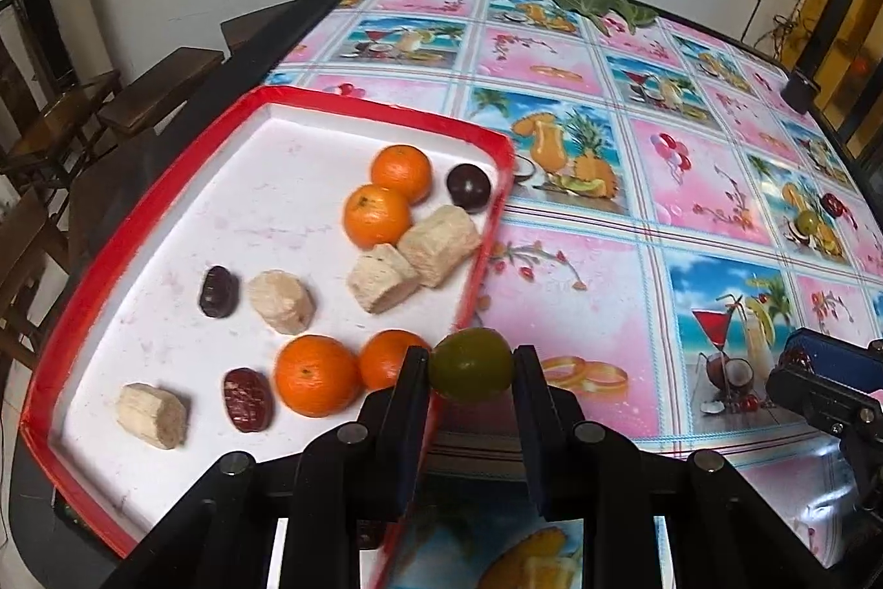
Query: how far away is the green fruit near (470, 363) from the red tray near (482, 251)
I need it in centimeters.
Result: Approximately 9.7 cm.
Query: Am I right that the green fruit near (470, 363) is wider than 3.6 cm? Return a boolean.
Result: False
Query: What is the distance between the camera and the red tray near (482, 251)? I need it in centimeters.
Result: 20.2 cm, roughly.
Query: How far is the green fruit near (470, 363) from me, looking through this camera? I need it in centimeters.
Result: Estimated at 11.1 cm.
